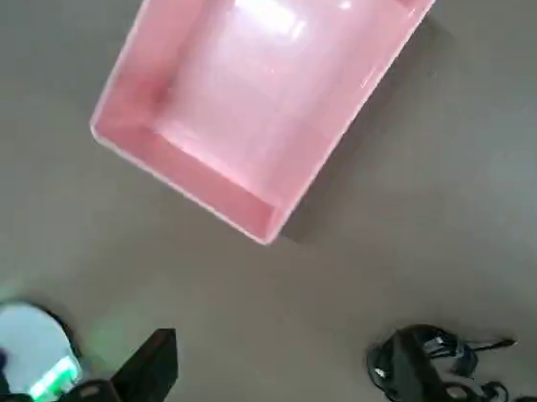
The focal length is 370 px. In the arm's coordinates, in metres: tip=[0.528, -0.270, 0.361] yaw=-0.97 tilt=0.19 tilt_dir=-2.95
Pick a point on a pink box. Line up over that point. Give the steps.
Pink box: at (241, 80)
Going straight down, the gripper lands at: (325, 175)
Error right in the image ≈ -0.107 m
Error up in the image ≈ 0.122 m
Image right, in the arm's axes = (cos(yaw), sin(yaw)) = (cos(-0.97), sin(-0.97)) = (0.565, -0.825)
Image up, in the arm's axes = (-sin(yaw), cos(yaw)) = (0.825, 0.565)
Move = error right × image right + error up × image up = -0.107 × (0.565, -0.825) + 0.122 × (0.825, 0.565) = (0.040, 0.157) m
New position = tip + move = (0.528, -0.270) + (0.040, 0.157) = (0.568, -0.113) m
Distance to move = √(0.040² + 0.157²) = 0.162 m
Lined up to begin with (within 0.02 m)? 0.162 ≥ 0.02, so no
